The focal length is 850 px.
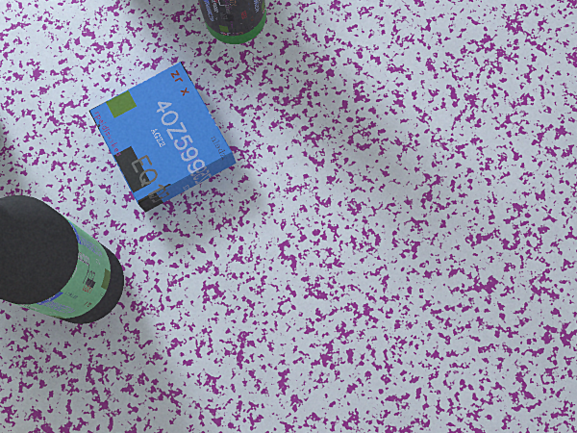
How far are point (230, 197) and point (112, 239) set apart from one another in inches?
3.57

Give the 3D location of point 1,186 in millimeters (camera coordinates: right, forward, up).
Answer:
(-214, 631, 23)

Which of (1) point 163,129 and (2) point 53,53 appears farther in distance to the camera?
(2) point 53,53

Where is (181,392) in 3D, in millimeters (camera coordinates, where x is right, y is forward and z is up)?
(-75, 592, -123)

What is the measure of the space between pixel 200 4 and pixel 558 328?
0.34 metres

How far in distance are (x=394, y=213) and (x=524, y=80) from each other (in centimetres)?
14.1

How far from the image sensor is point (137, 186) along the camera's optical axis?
0.60 metres

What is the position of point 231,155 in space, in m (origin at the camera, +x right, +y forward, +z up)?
(-0.041, 0.605, 0.044)

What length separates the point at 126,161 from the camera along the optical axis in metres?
0.60

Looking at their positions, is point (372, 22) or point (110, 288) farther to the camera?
point (372, 22)

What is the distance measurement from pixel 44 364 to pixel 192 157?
0.18m

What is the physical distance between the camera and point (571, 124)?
622 millimetres

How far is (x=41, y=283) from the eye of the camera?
0.47m

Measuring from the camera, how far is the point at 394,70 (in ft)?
2.09

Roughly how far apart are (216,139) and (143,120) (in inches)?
2.16

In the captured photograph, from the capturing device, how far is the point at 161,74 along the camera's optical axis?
0.62m

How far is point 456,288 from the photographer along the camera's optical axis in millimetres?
599

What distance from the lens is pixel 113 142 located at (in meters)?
0.61

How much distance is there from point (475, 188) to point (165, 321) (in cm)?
24.3

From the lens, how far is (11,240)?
43.3cm
